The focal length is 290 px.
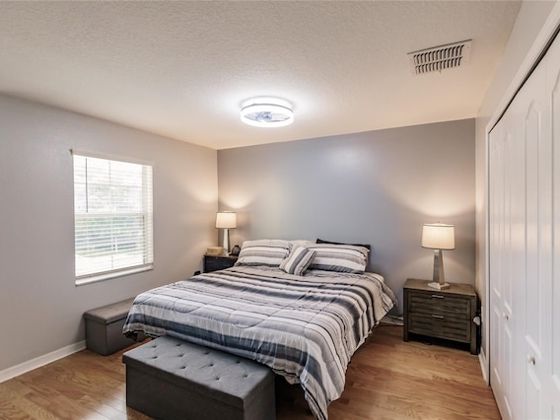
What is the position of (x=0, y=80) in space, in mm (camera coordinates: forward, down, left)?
(2282, -982, 2109)

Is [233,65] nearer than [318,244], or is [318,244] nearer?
[233,65]

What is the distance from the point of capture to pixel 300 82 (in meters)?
2.26

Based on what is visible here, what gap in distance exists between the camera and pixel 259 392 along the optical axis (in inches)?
67.7

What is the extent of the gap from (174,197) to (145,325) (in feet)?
6.61

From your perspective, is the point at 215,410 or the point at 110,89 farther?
the point at 110,89

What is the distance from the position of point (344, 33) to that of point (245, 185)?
320 centimetres

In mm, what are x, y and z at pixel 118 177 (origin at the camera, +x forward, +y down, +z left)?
(3466, -376, 1878)

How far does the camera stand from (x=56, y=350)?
288 cm

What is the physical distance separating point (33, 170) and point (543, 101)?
12.0 feet

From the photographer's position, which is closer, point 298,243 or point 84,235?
point 84,235

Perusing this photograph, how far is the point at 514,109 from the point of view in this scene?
1.49 m

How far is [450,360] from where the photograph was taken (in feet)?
8.57

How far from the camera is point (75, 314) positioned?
304 cm

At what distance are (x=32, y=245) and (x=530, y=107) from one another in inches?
148

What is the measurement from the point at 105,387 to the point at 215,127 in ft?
9.11

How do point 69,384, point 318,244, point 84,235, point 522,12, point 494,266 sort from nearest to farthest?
point 522,12 → point 494,266 → point 69,384 → point 84,235 → point 318,244

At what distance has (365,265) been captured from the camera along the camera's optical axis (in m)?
3.35

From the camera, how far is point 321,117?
3.12 m

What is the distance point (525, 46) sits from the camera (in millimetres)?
1316

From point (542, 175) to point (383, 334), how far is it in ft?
8.65

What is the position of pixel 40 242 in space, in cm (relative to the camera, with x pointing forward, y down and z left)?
(279, 30, 222)

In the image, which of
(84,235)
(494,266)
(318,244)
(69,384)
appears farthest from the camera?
(318,244)
